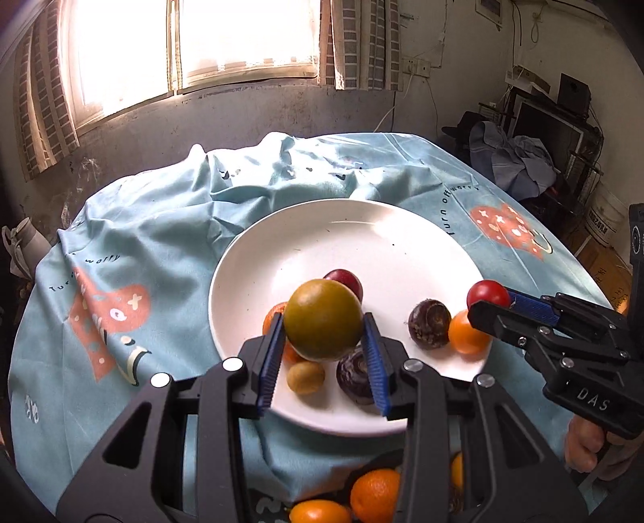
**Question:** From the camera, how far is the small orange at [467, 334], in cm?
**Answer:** 15.4 cm

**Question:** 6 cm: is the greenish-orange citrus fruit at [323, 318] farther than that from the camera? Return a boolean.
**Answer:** true

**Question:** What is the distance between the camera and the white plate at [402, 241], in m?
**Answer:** 0.282 m

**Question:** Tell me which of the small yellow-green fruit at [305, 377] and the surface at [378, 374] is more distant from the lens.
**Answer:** the small yellow-green fruit at [305, 377]

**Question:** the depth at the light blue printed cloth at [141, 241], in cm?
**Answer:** 22.6 cm

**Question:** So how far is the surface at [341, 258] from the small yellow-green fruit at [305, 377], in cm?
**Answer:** 14.2 cm

